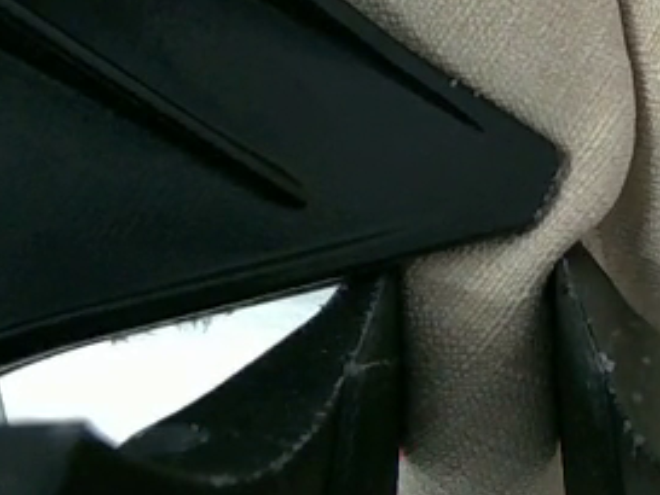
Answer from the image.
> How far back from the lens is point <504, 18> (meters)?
0.116 meters
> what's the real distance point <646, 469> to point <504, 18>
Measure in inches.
2.6 inches
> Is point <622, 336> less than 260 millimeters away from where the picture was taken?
yes
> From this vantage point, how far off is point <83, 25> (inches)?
4.5 inches
